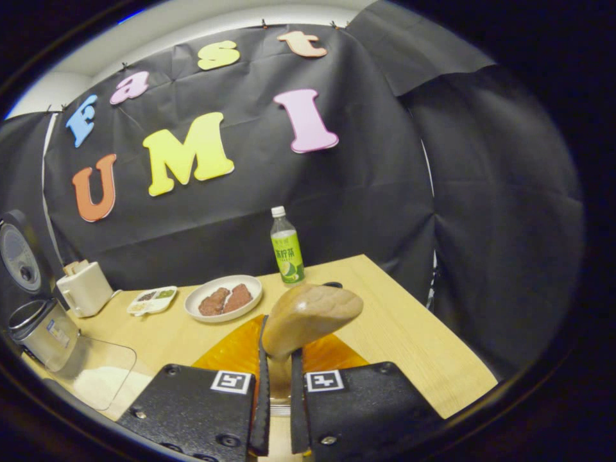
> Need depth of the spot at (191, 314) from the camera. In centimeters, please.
roughly 36.6 centimeters
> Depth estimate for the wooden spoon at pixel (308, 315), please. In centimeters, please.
roughly 6.9 centimeters
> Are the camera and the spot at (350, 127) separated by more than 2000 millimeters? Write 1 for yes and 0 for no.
0
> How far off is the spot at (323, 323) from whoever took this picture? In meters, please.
roughly 0.070 meters
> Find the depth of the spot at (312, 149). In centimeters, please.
roughly 66.7 centimeters
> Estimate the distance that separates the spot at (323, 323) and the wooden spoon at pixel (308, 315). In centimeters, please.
roughly 0.8 centimeters
